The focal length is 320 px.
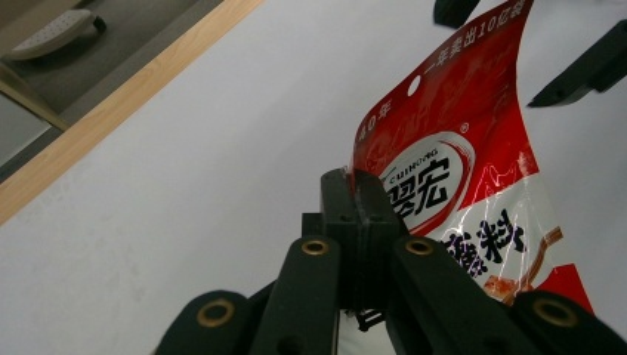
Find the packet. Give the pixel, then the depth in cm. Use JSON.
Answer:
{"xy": [460, 148], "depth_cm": 15.9}

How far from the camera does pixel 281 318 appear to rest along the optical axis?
0.054m

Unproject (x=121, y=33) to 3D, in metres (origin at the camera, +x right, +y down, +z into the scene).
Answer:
(-0.920, -0.693, 1.526)

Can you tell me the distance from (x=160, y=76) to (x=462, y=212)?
1.332ft

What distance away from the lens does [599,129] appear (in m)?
0.264

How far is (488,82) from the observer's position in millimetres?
134

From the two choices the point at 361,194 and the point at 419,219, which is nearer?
the point at 361,194

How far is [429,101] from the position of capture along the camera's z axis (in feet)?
0.416

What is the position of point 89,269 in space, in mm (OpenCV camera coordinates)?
(-204, 84, 290)

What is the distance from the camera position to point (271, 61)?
1.218 ft

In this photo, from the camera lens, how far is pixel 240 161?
314 mm

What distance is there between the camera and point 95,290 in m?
0.279

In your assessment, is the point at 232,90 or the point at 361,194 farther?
the point at 232,90

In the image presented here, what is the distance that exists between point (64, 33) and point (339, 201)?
6.185 ft

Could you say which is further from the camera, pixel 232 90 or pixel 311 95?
pixel 232 90

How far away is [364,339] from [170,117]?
29.9 centimetres

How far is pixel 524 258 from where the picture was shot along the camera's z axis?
175mm

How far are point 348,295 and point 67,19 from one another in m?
1.955
